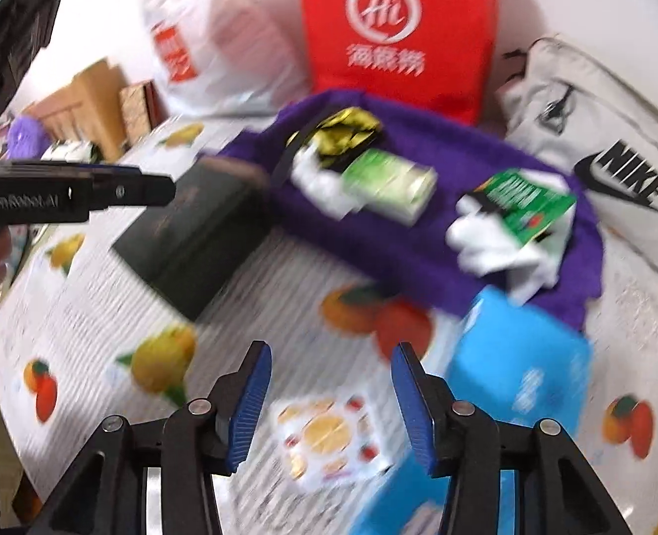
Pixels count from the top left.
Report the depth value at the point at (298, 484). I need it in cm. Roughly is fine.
15 centimetres or so.
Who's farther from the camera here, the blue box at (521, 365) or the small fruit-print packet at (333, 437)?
It's the small fruit-print packet.
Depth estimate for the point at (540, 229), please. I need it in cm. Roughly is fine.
Estimated at 16 centimetres.
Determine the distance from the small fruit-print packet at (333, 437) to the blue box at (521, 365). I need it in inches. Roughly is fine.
The distance is about 5 inches.
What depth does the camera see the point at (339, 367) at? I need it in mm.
Close to 196 millimetres.
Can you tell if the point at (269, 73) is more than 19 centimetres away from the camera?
Yes.
